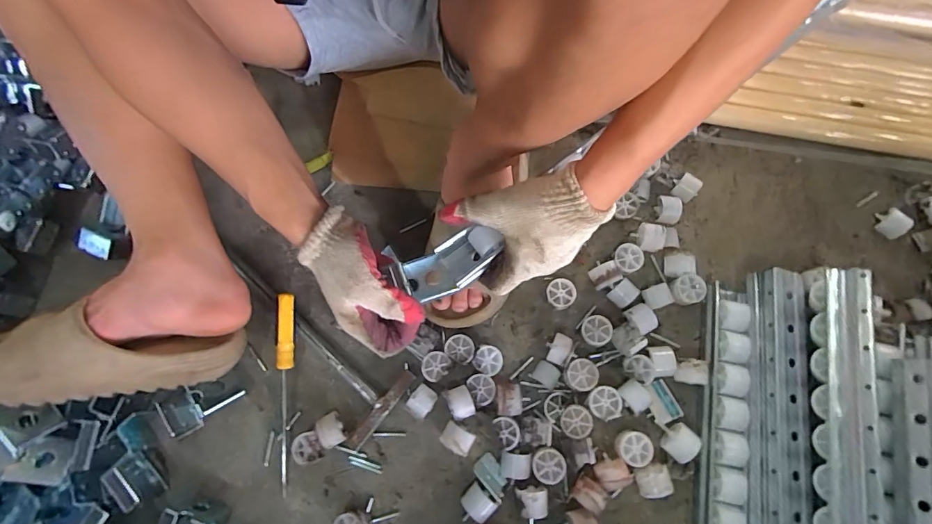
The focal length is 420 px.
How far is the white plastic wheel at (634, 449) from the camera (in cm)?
46.8
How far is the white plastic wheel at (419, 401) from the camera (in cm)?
48.4
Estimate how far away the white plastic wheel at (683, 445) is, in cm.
46.7
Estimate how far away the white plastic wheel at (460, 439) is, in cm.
47.5
